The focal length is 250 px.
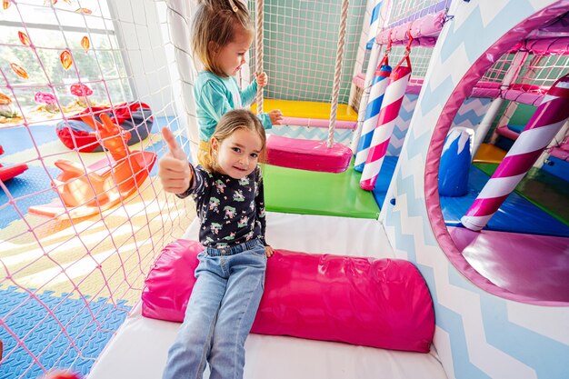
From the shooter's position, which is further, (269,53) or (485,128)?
(269,53)

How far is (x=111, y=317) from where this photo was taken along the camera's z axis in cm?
92

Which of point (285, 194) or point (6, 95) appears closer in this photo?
point (285, 194)

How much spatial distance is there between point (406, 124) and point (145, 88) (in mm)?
3491

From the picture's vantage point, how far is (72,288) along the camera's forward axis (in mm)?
1024

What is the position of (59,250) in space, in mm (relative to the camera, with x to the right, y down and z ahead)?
(-1072, 290, 1183)

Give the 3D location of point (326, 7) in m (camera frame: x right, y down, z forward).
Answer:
(0.40, -1.73, 2.36)

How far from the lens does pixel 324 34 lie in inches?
96.5

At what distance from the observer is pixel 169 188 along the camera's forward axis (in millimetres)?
566

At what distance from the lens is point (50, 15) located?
2713 mm

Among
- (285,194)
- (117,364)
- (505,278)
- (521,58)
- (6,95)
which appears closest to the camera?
(117,364)

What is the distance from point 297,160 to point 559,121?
1112 mm

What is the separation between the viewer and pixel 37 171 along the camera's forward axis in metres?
1.88

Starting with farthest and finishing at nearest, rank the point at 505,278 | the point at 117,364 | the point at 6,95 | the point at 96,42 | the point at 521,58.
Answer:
the point at 96,42 > the point at 6,95 > the point at 521,58 > the point at 505,278 > the point at 117,364

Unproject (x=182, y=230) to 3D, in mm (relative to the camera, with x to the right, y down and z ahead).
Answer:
(-564, 226, 1369)

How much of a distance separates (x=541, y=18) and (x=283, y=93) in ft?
7.83

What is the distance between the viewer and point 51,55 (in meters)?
2.82

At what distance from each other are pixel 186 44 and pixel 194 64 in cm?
8

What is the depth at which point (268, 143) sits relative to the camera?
1.17m

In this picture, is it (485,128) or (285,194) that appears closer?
(285,194)

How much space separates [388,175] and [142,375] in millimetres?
1709

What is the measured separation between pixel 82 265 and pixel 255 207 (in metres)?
0.87

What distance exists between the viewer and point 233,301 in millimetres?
710
